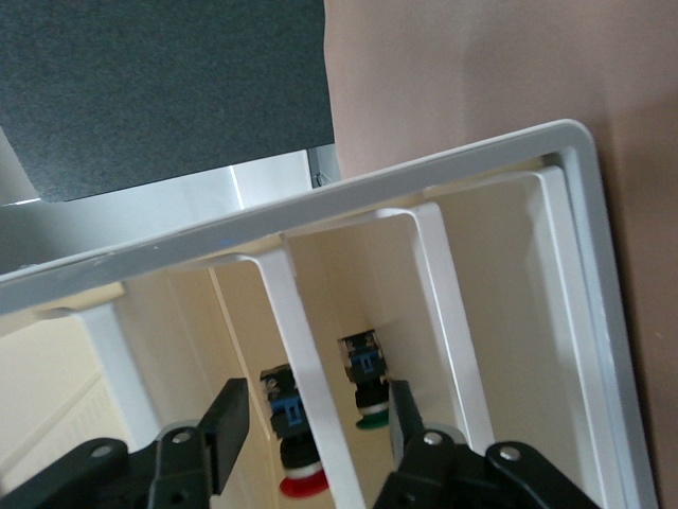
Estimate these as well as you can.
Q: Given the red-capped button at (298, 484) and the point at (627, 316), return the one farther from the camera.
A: The red-capped button at (298, 484)
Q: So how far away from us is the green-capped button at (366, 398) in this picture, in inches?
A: 13.6 in
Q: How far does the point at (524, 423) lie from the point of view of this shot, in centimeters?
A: 27.3 cm
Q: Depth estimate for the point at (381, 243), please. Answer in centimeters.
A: 25.1 cm
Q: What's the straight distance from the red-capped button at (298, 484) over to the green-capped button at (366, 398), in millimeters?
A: 118 mm
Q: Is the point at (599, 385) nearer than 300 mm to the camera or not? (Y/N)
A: Y
